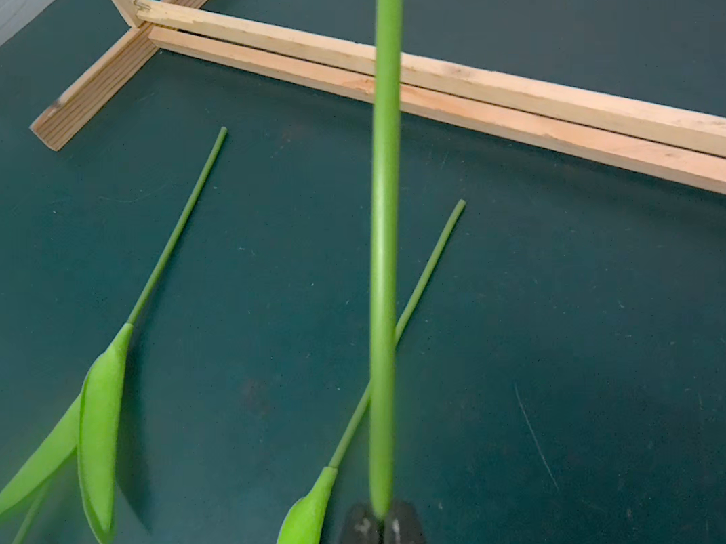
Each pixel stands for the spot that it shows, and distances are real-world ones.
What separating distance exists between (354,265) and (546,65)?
20.9cm

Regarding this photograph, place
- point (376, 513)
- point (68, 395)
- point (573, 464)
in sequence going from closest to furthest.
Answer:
point (376, 513) → point (573, 464) → point (68, 395)

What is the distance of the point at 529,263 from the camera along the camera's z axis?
0.26m

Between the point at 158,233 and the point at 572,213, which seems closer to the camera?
the point at 572,213

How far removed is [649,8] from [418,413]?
34.5 cm

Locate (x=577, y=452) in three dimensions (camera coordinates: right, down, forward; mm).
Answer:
(99, 78, 208)

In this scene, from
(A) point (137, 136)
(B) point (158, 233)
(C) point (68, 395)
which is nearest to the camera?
(C) point (68, 395)

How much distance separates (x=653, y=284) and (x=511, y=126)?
0.12 metres

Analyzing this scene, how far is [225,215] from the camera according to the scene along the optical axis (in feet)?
1.07

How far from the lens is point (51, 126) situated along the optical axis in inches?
15.25

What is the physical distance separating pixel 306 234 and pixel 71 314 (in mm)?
165

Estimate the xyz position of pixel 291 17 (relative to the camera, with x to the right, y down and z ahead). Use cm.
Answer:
(-6.8, -22.7, 43.9)

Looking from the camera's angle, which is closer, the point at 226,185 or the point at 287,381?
the point at 287,381

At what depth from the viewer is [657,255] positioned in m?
0.25

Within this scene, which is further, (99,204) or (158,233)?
(99,204)

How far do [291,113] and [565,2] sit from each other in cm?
24.1

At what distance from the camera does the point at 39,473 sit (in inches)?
9.38

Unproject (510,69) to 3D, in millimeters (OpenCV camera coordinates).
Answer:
(113, -144, 347)

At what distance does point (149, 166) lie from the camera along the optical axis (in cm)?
36.9

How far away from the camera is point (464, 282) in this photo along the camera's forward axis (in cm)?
26.3

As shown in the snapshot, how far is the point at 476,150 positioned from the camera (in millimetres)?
313

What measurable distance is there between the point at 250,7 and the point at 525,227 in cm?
36.1

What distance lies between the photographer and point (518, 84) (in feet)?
0.91
